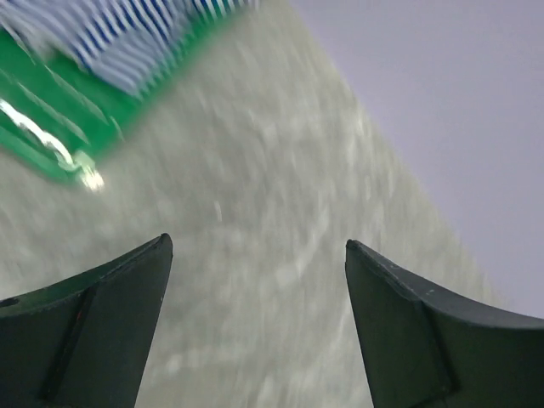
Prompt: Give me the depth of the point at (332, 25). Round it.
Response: roughly 17 in

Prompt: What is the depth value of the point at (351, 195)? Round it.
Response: roughly 20 in

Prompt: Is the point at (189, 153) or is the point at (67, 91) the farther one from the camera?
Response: the point at (189, 153)

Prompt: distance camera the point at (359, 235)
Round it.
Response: roughly 20 in

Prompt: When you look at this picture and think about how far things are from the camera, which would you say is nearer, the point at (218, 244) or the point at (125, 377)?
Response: the point at (125, 377)

